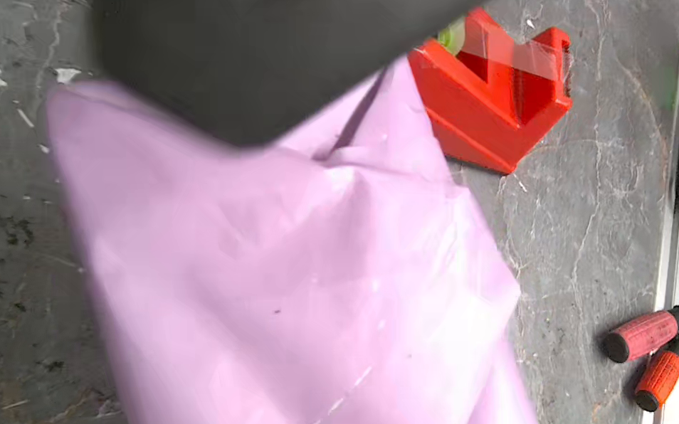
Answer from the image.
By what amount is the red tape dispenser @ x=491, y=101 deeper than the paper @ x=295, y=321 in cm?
14.7 centimetres more distance.
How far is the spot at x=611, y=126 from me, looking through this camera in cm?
Somewhere near 33.8 centimetres.
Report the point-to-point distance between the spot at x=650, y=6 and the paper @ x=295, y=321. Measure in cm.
Close to 46.3 centimetres.
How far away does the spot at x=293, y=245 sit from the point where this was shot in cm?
The camera is 9.6 centimetres from the spot at x=293, y=245.
